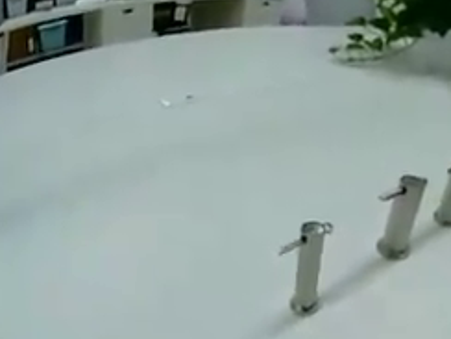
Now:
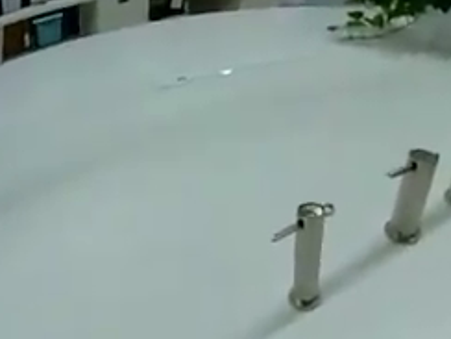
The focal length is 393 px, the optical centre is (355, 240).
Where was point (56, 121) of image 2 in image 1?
[67, 132]
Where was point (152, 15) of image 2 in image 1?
[156, 28]
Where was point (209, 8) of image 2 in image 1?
[213, 23]
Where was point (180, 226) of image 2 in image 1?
[190, 238]
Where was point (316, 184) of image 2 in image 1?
[315, 202]
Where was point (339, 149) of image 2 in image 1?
[336, 170]
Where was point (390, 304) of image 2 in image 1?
[380, 313]
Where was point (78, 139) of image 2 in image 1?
[90, 152]
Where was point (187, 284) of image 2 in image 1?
[197, 290]
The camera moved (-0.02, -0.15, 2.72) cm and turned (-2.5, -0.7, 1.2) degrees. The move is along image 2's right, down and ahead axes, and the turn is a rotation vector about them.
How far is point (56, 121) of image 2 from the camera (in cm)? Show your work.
Match in image 1: (67, 132)
Lens distortion: too large to triangulate
Estimated depth ≈ 36.0 cm
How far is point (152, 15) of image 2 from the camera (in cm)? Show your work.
Match in image 1: (156, 28)
Lens distortion: too large to triangulate
Estimated depth ≈ 297.6 cm
